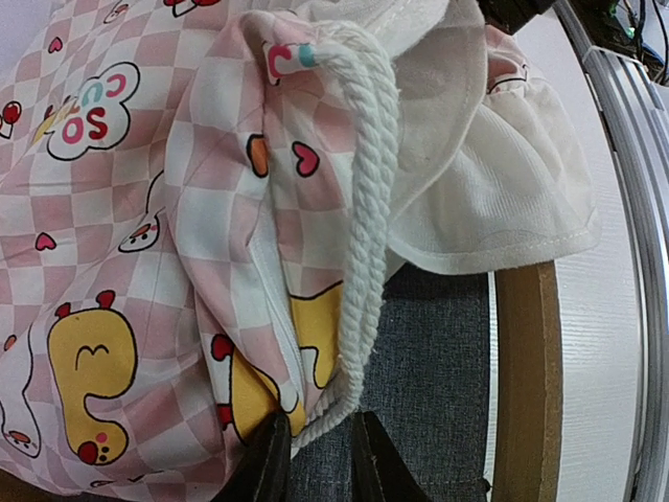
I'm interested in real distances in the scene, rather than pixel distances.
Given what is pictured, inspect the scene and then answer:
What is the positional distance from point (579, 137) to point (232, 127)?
13.36 inches

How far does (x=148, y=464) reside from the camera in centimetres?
8.3

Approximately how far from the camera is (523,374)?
0.135 m

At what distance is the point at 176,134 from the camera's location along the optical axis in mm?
82

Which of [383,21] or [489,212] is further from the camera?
[489,212]

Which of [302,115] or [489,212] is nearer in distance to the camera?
[302,115]

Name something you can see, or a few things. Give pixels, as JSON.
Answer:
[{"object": "white twisted rope", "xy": [371, 209]}]

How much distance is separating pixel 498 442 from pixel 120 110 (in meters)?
0.207

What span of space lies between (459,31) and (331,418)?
138mm

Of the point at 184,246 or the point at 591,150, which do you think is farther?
the point at 591,150

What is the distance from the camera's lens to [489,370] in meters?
0.150

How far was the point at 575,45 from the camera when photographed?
1.051 ft

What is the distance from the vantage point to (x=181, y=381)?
0.085 meters

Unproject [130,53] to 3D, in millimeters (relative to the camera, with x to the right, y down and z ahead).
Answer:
(-68, -67, 100)

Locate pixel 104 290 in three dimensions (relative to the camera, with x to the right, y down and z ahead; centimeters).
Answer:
(-6.3, 1.3, 8.8)

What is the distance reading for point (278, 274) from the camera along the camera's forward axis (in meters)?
0.085

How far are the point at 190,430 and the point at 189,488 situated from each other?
0.034 m

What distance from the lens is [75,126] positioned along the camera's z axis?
96mm
